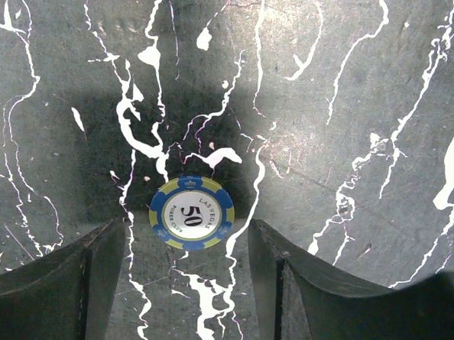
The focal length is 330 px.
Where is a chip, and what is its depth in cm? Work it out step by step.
Location: (190, 208)
Opposite edges: (149, 213), (234, 213)
Span in pixels = 234 − 149 = 85 px
Actual span ≈ 3.9 cm
Depth = focal length × actual span ÷ span in pixels = 330 × 3.9 ÷ 85 = 15.1 cm
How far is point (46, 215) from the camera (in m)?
0.156
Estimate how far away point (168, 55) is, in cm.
12.5
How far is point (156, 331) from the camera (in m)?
0.195
